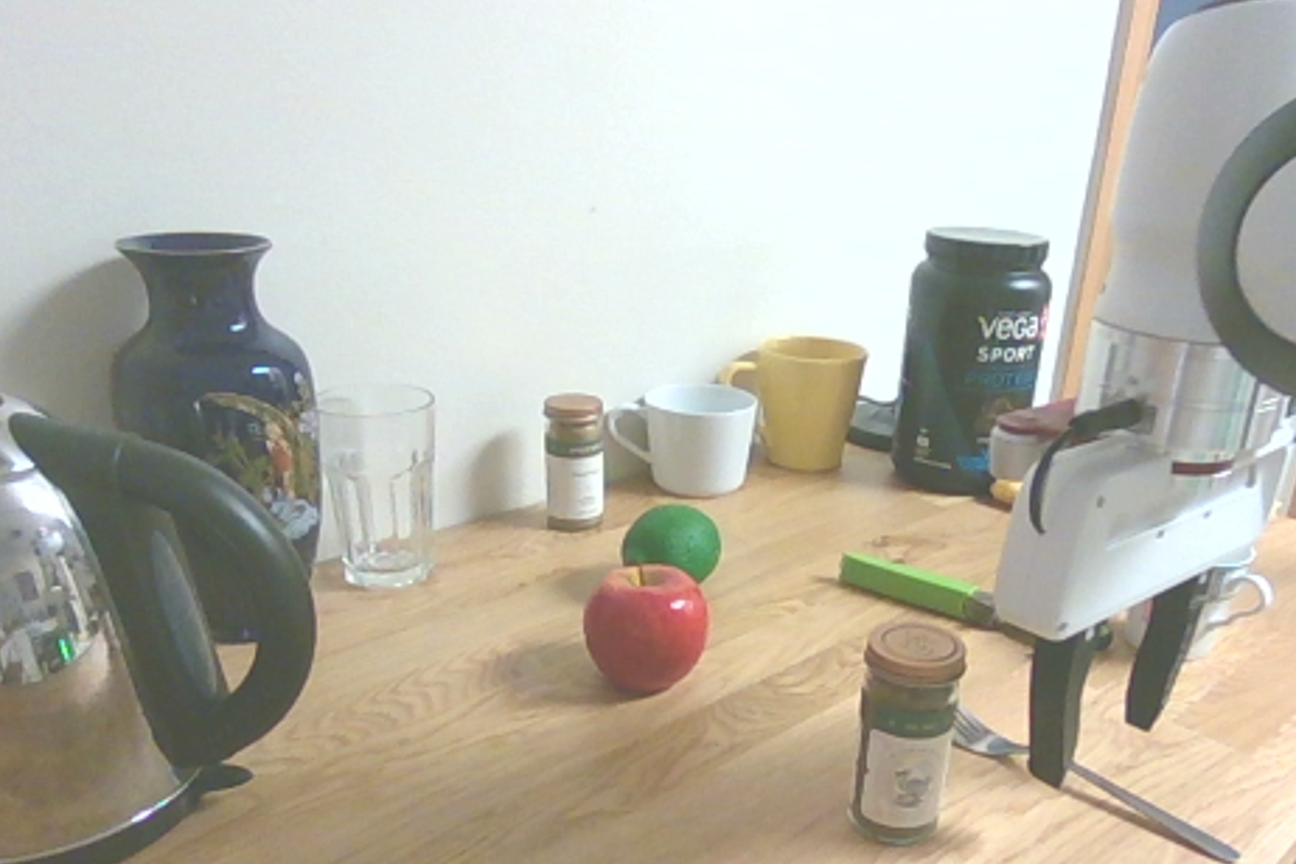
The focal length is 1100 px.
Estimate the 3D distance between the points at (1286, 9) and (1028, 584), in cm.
23.6
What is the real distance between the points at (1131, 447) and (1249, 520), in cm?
13.4
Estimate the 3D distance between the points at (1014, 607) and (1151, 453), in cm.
8.8
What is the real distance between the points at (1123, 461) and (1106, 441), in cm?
1.5
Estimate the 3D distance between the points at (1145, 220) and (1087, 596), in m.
0.158
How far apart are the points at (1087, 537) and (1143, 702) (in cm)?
18.6
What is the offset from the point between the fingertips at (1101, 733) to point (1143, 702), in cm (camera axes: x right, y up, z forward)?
3.1, 1.4, 2.3
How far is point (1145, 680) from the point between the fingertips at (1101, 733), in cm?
4.4
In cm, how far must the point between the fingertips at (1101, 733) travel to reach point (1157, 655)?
5.3
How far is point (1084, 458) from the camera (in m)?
0.456
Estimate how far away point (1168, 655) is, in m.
0.582
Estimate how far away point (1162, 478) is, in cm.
48.3
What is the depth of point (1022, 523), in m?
0.468
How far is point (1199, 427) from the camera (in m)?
0.465
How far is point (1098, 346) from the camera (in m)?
0.487
